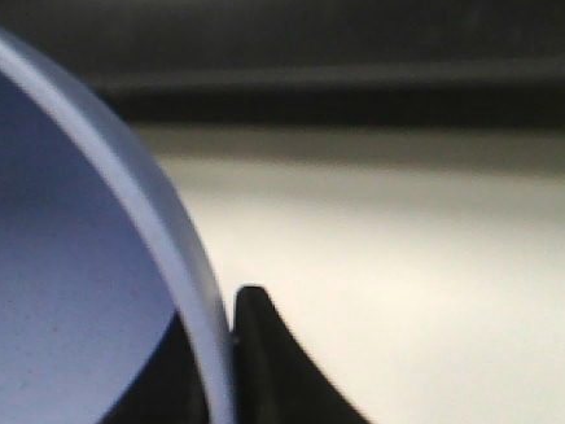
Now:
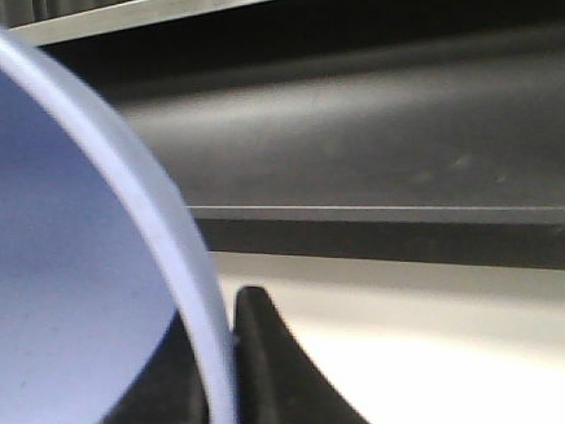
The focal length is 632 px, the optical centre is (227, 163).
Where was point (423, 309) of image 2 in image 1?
[420, 178]
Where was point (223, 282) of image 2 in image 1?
[216, 156]
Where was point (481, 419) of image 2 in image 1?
[474, 284]
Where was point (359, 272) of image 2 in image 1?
[356, 143]
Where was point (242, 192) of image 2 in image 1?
[234, 59]
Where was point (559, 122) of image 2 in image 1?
out of view
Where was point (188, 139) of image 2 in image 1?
[175, 4]
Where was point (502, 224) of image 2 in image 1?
[511, 83]
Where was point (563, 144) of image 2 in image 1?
out of view
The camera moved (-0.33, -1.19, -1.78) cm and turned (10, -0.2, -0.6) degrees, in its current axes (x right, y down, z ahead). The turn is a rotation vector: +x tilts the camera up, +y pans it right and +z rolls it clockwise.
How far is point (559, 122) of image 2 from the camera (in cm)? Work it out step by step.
Match in image 1: out of view, so can't triangulate
Estimated depth ≈ 28.1 cm
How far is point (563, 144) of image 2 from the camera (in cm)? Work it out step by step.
Match in image 1: out of view, so can't triangulate
Estimated depth ≈ 27.6 cm
